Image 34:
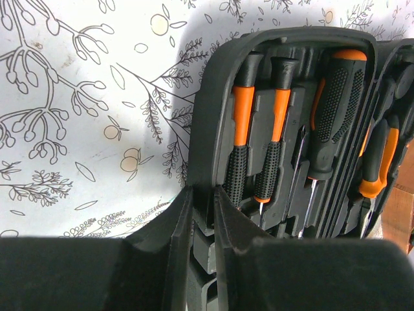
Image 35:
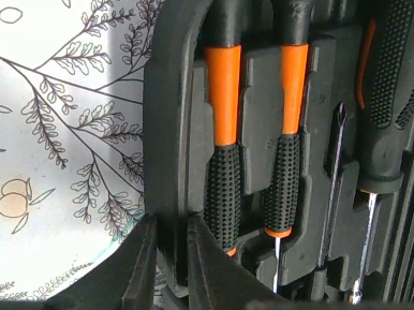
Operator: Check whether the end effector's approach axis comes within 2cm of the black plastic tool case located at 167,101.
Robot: No
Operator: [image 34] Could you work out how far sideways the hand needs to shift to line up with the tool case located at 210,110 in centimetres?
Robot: Right 0.5cm
